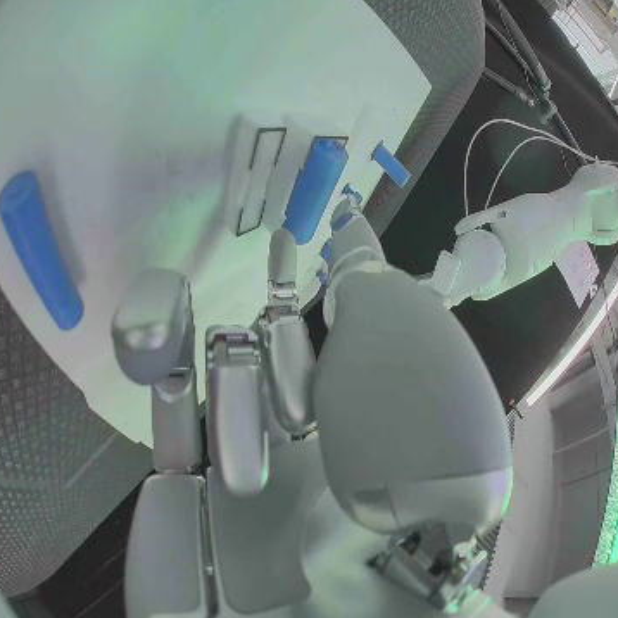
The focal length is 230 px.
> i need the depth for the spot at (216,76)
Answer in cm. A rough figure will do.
7 centimetres
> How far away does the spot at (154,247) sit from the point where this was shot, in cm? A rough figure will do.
10 centimetres
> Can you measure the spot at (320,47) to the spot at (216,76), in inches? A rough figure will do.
2 inches
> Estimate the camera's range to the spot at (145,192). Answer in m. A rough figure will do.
0.08 metres
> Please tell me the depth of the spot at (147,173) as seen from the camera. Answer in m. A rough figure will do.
0.08 metres
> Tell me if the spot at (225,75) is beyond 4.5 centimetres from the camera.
Yes
